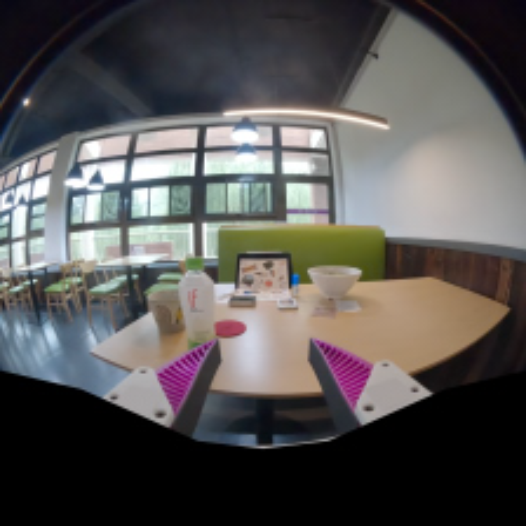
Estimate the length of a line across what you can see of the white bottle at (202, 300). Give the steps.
True size ≈ 5.5 cm
Endpoints: (182, 304), (215, 298)
Size in the image = √((215 − 182)² + (304 − 298)²) = 34 px
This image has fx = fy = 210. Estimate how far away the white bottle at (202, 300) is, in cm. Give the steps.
Distance from the camera = focal length × true size ÷ size in the image = 210 × 5.5 ÷ 34 = 34.0 cm
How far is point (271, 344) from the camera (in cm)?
40.6
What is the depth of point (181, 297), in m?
0.318
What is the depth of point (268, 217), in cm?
330.3
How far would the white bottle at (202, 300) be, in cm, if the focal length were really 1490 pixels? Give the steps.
Distance from the camera = focal length × true size ÷ size in the image = 1490 × 5.5 ÷ 34 = 241.0 cm
